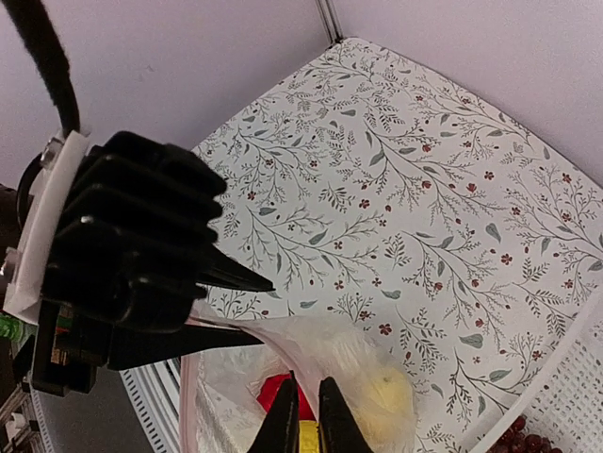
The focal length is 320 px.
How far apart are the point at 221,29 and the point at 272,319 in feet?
1.94

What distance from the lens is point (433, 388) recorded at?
0.35m

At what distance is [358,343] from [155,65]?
0.63 metres

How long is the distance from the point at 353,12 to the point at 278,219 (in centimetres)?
53.3

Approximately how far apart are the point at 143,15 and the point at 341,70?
1.450ft

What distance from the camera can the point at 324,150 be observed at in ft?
1.89

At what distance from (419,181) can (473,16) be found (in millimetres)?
305

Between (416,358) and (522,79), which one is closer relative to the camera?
(416,358)

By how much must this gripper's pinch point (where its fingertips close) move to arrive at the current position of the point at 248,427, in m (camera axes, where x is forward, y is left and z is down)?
(0.274, 0.074, 0.217)

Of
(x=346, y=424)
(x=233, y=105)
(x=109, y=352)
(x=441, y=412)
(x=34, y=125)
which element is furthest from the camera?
(x=233, y=105)

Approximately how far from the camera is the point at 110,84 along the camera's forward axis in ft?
1.71

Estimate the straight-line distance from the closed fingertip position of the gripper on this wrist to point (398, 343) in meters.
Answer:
0.34

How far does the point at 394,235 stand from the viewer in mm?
463

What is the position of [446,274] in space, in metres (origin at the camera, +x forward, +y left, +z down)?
(0.413, -0.199, 0.069)

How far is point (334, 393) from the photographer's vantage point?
0.08m

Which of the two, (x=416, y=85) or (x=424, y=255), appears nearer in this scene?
(x=424, y=255)

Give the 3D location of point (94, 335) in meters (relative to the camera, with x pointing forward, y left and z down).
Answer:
(0.094, 0.074, 0.040)

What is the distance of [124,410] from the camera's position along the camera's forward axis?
0.46 meters

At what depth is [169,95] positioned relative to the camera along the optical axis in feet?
2.04

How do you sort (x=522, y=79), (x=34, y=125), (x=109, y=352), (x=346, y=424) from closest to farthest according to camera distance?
(x=346, y=424), (x=109, y=352), (x=522, y=79), (x=34, y=125)

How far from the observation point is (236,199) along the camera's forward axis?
588mm

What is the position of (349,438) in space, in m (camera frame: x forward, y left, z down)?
(0.060, -0.010, 0.047)

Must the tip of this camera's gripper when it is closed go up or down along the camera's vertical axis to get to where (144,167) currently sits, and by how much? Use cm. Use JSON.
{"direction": "up", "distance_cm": 6.2}

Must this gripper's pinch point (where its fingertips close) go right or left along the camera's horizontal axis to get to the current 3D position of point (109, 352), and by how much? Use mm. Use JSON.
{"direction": "left", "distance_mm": 71}

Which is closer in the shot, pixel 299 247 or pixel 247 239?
pixel 299 247

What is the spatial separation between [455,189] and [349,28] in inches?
20.69

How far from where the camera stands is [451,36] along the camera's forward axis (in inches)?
18.85
